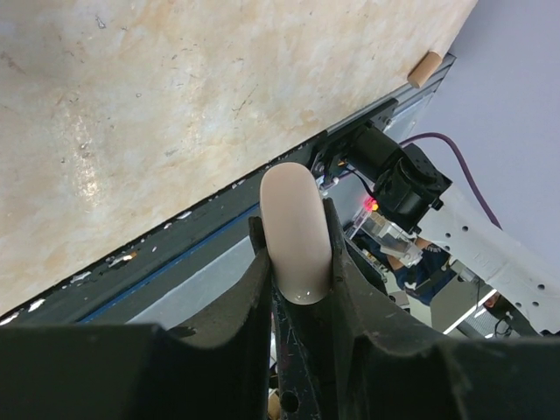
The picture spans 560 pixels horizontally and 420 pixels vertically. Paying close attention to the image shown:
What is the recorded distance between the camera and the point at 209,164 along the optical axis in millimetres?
316

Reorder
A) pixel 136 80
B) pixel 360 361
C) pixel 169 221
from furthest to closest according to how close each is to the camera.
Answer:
pixel 169 221 > pixel 136 80 > pixel 360 361

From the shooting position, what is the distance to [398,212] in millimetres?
475

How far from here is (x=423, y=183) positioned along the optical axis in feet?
1.49

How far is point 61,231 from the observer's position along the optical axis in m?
0.24

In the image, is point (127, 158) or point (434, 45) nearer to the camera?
point (127, 158)

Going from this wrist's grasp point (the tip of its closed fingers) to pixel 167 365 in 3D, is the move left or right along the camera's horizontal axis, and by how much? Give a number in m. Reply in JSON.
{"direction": "left", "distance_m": 0.021}

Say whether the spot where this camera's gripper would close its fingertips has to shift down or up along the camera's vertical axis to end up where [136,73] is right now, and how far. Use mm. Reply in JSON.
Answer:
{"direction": "up", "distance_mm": 91}

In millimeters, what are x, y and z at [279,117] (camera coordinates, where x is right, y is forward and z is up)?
(0, 350, 85)

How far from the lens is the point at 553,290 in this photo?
1.295ft

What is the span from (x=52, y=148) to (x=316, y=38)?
0.21 meters

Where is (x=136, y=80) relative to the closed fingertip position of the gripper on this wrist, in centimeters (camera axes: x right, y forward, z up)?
(-8.6, 5.7, 8.8)

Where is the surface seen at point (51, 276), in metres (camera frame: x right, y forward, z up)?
(-0.154, 0.263, -0.045)

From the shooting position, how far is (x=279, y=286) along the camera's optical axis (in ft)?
0.45

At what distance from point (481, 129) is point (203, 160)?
2.016 feet

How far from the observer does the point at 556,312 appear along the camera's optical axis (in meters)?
0.39

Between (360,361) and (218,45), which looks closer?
(360,361)

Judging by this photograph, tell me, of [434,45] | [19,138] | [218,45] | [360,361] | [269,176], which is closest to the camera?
[360,361]

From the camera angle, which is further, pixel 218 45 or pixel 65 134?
pixel 218 45

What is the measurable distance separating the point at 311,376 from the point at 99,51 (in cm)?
17.4

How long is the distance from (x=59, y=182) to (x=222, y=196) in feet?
0.55

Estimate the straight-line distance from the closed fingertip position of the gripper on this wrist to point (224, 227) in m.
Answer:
0.28

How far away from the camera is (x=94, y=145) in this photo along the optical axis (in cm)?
21.5

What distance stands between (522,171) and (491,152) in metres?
0.07

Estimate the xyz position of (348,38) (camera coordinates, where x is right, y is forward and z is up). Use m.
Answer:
(0.063, 0.343, 0.158)

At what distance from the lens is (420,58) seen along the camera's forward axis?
534 mm

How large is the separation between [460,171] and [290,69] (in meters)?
0.60
